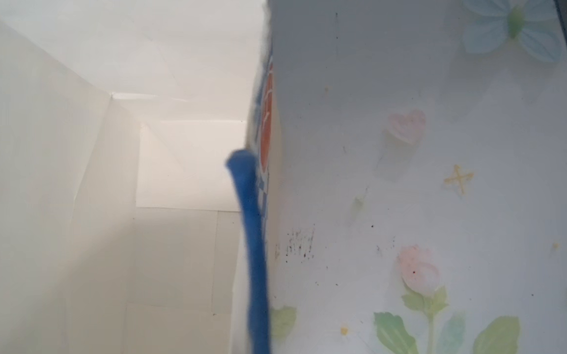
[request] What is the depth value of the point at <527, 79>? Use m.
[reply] 0.367 m
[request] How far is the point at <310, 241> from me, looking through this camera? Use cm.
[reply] 33.9 cm
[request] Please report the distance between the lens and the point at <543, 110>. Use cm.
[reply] 36.2 cm
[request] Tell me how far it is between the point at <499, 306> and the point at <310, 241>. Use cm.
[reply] 17.7 cm
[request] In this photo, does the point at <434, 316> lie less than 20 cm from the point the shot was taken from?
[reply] No
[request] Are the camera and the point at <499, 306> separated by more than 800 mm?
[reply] No
